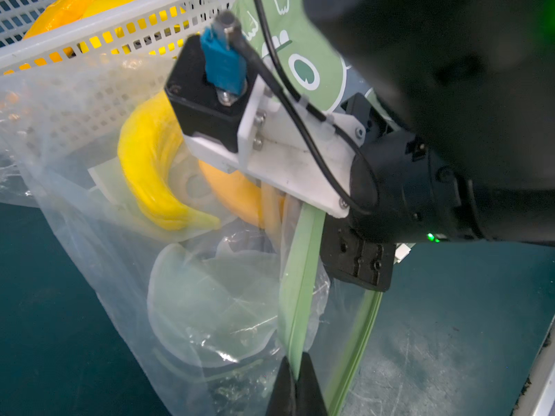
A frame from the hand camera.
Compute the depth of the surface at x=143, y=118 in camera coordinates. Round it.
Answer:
7 in
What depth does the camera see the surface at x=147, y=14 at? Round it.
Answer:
8 in
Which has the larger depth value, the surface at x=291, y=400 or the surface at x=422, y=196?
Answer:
The surface at x=422, y=196
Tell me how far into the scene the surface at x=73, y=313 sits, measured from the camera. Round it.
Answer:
8 in
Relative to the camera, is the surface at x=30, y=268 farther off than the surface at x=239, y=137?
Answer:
Yep
